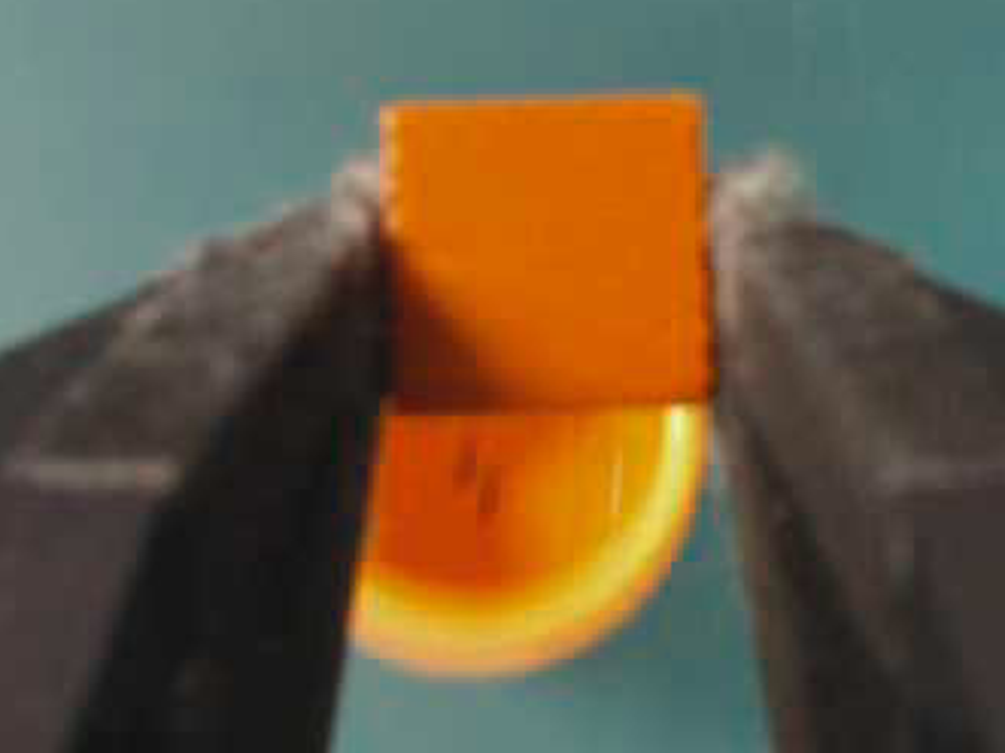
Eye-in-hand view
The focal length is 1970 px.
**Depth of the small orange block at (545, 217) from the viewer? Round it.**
That's 15 cm.

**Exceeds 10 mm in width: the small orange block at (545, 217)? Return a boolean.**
True

